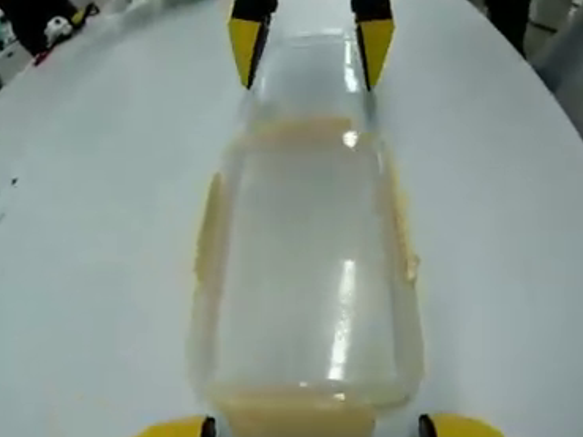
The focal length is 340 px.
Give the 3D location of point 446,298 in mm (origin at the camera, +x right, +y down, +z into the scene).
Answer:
(79, 40, 155)

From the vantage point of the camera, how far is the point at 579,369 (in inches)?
4.55

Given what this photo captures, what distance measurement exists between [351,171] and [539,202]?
0.134 metres

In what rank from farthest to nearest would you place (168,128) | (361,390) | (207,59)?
(207,59)
(168,128)
(361,390)

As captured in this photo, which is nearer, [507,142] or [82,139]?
[507,142]

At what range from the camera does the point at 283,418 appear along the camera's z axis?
0.128 m

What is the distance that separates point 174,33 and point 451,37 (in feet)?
1.316

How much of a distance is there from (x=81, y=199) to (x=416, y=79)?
31.2 cm

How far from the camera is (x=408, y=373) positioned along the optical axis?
13.5cm

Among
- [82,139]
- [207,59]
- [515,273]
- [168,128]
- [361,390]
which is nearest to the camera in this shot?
[361,390]

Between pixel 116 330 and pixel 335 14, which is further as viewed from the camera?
pixel 335 14

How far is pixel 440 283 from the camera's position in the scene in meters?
0.161

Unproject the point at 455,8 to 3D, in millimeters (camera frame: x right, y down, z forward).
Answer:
(260, -366, 433)

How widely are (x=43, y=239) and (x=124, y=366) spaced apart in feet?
0.489

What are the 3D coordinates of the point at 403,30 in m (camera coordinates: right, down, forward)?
(0.134, -0.244, 0.361)

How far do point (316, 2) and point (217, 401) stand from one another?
21.56 inches

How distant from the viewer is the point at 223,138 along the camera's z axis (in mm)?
254

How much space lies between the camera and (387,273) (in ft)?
0.550

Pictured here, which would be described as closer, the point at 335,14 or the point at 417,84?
the point at 417,84

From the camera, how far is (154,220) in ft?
0.696

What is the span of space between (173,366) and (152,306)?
1.51 inches

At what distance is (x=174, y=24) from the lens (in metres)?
0.491

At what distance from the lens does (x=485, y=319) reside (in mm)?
144
